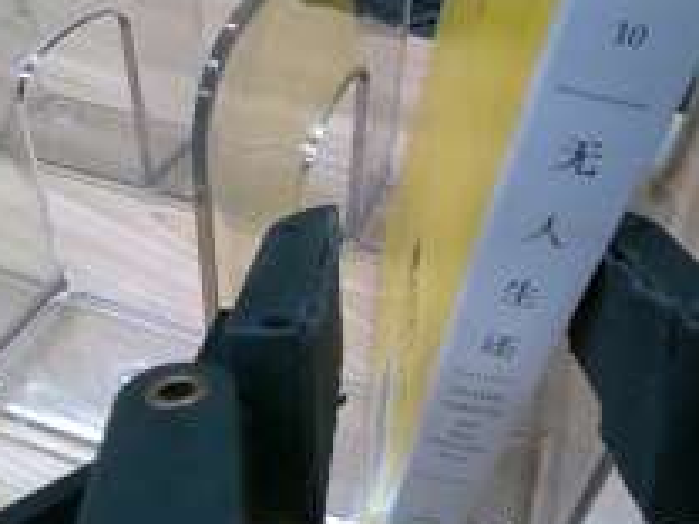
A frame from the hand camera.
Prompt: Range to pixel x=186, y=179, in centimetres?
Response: around 28 cm

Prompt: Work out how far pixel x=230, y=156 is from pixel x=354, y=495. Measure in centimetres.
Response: around 11 cm

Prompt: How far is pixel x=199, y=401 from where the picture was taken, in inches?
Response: around 3 in

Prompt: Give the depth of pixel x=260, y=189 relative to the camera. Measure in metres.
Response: around 0.14 m

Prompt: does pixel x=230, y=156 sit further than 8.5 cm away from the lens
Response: yes

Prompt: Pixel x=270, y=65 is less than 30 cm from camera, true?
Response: yes

